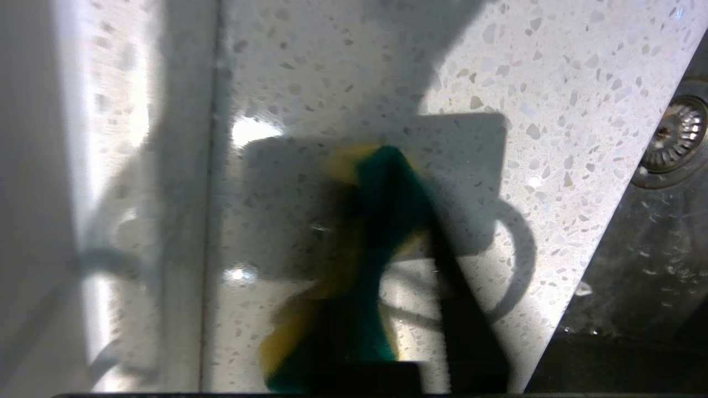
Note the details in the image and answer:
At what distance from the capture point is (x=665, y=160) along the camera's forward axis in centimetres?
38.6

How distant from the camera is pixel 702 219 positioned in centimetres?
42.3

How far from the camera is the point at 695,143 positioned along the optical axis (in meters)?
0.38

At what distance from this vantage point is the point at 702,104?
1.175 ft

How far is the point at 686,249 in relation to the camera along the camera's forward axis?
434 millimetres

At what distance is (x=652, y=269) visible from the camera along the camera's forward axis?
1.461 feet

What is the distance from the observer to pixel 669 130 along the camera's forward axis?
371 mm

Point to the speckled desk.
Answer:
[343, 72]

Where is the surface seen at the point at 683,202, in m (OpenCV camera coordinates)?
(0.382, -0.002, 0.411)

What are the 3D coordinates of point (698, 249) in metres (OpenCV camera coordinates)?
(0.420, 0.055, 0.432)

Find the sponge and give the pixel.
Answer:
[365, 260]

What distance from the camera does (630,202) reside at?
1.348 feet
